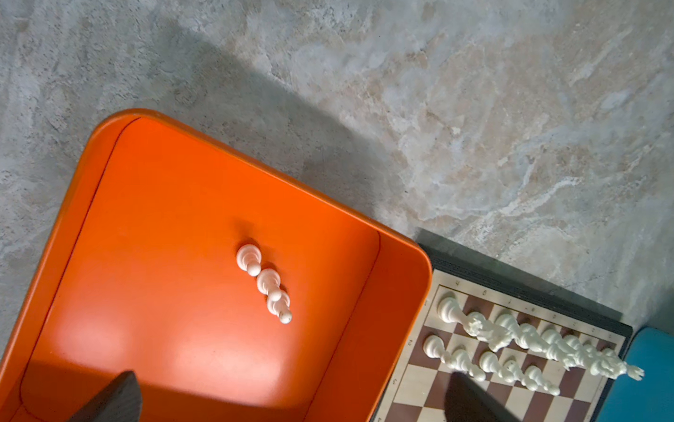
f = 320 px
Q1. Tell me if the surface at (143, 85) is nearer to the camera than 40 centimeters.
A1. yes

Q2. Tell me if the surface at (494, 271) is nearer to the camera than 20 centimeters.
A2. no

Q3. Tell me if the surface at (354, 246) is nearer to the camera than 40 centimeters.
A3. yes

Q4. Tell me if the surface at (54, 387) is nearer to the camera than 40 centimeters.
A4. yes

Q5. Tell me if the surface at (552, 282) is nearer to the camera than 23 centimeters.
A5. no

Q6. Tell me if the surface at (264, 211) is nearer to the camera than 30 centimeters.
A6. yes

